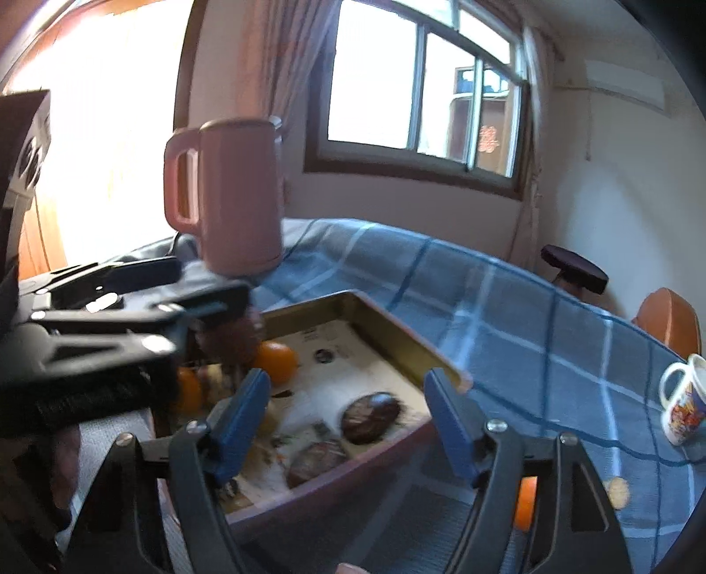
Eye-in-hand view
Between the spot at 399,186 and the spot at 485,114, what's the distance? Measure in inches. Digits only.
43.1
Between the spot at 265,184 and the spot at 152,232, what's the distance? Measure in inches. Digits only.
35.3
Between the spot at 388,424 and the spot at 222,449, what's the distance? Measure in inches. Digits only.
4.6
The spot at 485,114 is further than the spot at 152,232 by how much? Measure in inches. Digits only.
21.1
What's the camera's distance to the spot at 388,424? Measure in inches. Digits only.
6.2
